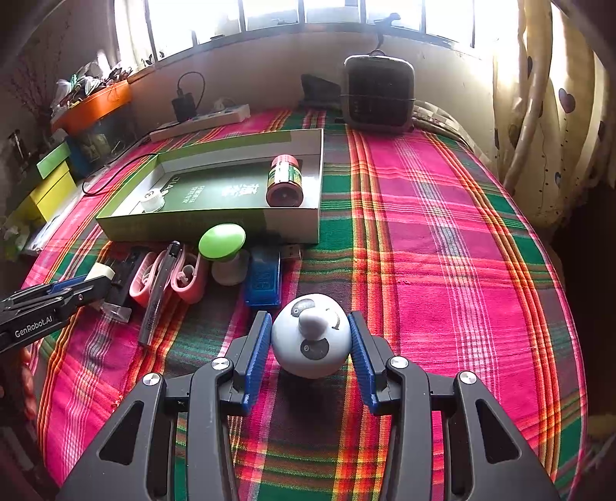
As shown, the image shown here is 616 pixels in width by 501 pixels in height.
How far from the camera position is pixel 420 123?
35.9cm

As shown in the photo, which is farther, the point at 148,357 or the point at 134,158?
the point at 134,158

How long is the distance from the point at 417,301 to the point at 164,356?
17.1 cm

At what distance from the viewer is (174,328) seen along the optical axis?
141mm

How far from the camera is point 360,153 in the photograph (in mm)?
278

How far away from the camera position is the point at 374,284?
153 millimetres

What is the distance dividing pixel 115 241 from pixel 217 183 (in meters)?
0.140

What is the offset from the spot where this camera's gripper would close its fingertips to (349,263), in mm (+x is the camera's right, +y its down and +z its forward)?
(29, -34, 37)

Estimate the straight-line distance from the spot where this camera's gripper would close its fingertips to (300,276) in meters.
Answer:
0.042

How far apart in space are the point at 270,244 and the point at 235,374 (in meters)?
0.104

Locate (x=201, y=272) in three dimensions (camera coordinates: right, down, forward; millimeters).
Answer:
(-73, 10, 154)

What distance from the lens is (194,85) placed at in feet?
1.448

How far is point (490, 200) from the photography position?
0.212m

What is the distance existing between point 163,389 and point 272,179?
0.169 metres

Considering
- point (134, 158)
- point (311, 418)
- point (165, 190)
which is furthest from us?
point (134, 158)

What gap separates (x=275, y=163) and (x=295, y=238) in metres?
0.078

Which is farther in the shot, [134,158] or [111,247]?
[134,158]

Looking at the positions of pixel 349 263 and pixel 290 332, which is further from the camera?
pixel 349 263

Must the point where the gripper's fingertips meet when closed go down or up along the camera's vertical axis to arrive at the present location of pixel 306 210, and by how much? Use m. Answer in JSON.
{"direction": "up", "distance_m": 0.068}

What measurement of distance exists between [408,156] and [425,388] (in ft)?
0.976

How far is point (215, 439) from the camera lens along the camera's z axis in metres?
0.045

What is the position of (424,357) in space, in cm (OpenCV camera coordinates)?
(6.8, 5.7, 11.7)

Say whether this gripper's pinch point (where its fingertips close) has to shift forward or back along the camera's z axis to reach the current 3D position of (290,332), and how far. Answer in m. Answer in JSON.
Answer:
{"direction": "back", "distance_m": 0.024}

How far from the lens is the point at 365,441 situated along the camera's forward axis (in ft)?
0.300

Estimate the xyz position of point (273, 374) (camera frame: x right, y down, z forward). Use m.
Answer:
(-0.018, 0.064, 0.119)

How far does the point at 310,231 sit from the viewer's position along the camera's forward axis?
17.0 centimetres

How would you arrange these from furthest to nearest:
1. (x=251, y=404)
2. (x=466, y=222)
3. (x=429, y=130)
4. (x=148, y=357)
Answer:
(x=429, y=130) → (x=466, y=222) → (x=148, y=357) → (x=251, y=404)
